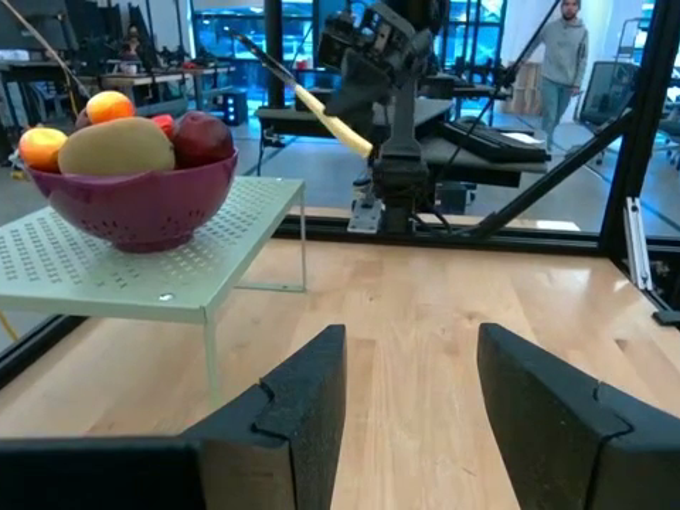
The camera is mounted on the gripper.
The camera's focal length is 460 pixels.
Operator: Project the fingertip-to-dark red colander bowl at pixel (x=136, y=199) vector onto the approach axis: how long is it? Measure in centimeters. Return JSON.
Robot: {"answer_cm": 19.9}
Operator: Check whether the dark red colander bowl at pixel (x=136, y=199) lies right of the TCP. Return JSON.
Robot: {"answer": false}
